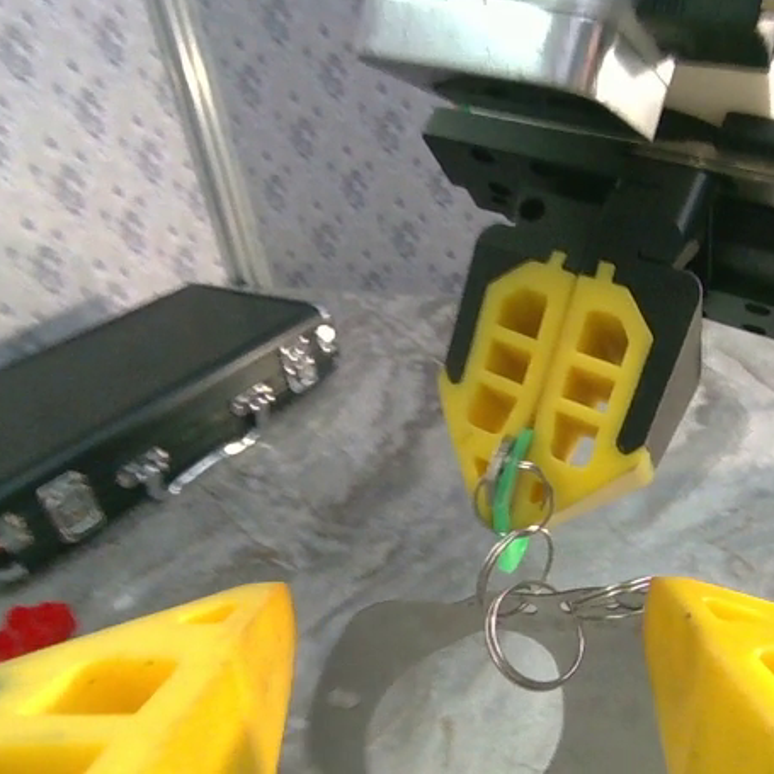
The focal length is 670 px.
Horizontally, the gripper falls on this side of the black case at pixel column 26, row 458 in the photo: right
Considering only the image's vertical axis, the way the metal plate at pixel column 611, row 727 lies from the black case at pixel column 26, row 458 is down.
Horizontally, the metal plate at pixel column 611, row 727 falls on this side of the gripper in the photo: right
